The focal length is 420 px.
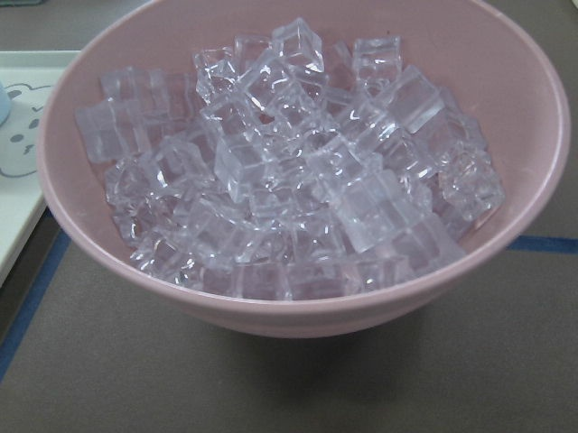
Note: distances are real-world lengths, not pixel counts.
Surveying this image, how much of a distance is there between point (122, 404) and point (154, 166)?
0.11 m

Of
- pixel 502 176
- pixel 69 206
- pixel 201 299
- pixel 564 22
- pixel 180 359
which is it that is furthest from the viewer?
pixel 564 22

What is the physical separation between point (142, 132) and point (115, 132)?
0.01m

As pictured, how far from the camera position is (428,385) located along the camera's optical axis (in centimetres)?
18.8

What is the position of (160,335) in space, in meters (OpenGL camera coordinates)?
(-0.064, -0.058, -0.210)

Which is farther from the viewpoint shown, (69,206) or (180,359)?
(180,359)

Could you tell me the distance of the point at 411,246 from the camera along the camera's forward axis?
0.15 meters

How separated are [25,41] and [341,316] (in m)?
0.41

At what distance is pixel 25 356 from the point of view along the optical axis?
20.8cm

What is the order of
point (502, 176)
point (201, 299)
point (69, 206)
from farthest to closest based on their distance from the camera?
point (502, 176) → point (69, 206) → point (201, 299)

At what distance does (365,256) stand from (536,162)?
71 millimetres

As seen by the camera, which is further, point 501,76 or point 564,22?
point 564,22

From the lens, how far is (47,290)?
22.9 cm

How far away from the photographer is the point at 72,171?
16.8 centimetres

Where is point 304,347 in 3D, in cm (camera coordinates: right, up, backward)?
(0.7, -6.2, -20.1)

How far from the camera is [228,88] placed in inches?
8.62

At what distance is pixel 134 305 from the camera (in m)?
0.22

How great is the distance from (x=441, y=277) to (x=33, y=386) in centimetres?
19.5

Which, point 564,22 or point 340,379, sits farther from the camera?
point 564,22

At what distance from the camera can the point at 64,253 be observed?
0.24 meters

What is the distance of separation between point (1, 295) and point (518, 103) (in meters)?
0.27

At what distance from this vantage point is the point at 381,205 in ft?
0.53

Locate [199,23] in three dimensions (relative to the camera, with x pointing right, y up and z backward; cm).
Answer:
(-5.0, 10.9, -23.4)
